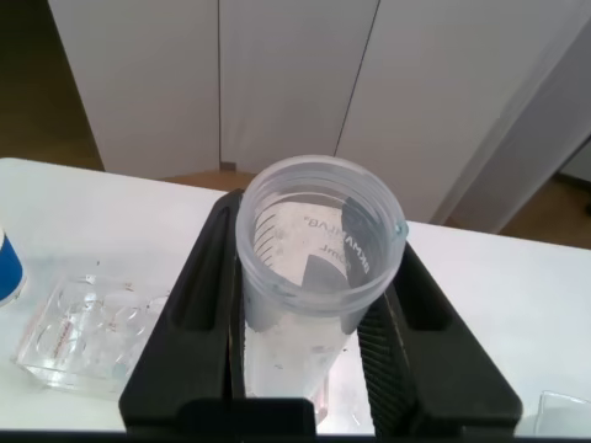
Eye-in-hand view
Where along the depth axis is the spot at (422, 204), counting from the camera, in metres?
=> 1.202m
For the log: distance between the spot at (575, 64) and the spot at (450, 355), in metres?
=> 1.138m
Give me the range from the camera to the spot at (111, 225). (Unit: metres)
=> 0.432m
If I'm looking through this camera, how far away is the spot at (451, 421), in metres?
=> 0.067m
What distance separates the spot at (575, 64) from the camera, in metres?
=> 0.962m
